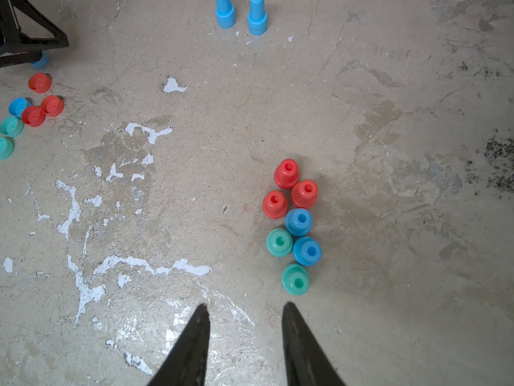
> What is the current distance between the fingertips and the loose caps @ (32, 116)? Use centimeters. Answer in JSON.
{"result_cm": 37.0}
